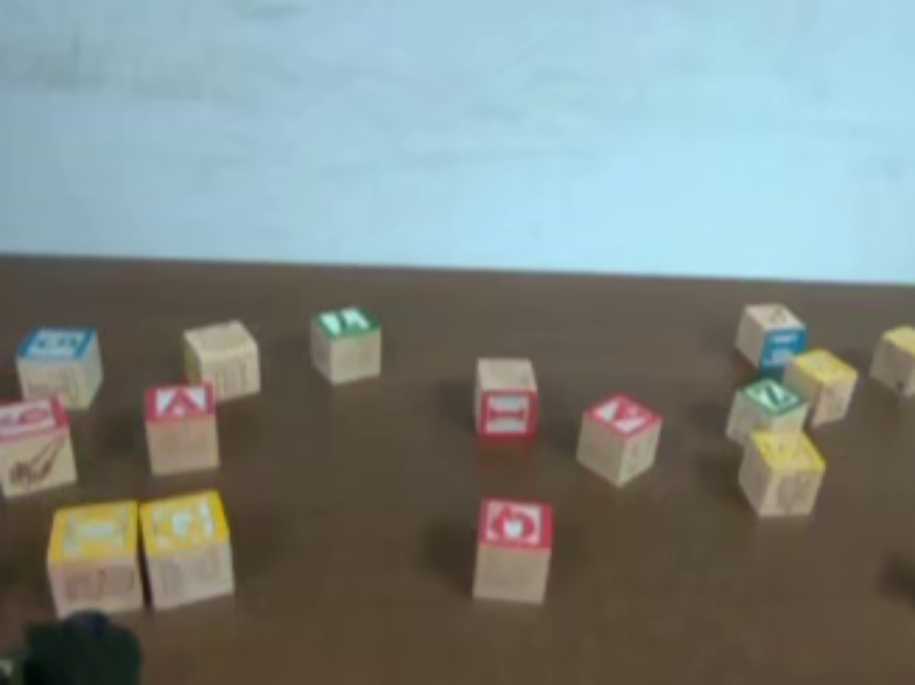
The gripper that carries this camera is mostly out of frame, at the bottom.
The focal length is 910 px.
### Robot self-check: advance 31 inches in gripper direction; still short of the green-faced cube at (342, 331)? Answer yes or no.
no

### How far ahead along the tool axis is the yellow cube at (186, 543) from the TCP? In inches, please.
8.3

### Should the hand be moved left or right to match up with the yellow cube at (186, 543)?
left

